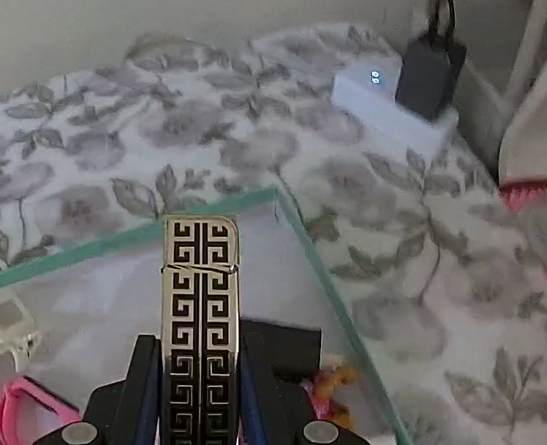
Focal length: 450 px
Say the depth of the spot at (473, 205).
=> Approx. 35.3 cm.
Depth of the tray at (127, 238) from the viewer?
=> Approx. 29.5 cm.
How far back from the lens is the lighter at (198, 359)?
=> Approx. 10.6 cm.
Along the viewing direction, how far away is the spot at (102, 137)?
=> Approx. 38.9 cm.
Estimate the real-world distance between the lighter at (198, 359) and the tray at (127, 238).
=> Approx. 20.7 cm.
